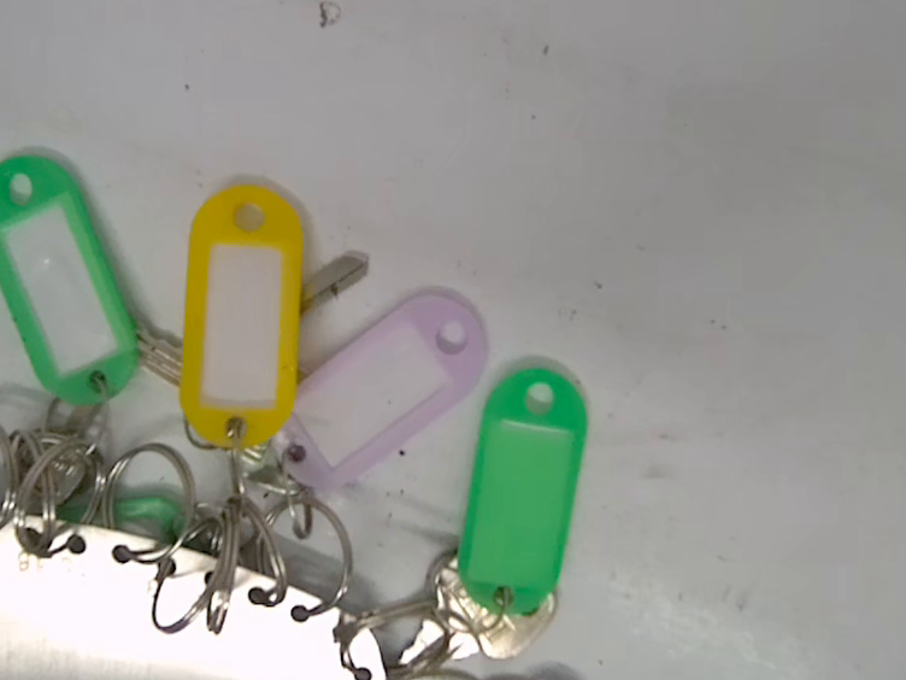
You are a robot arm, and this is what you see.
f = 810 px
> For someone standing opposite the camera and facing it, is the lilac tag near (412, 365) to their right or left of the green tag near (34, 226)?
left
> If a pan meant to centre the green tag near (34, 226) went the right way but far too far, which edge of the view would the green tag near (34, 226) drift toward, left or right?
right
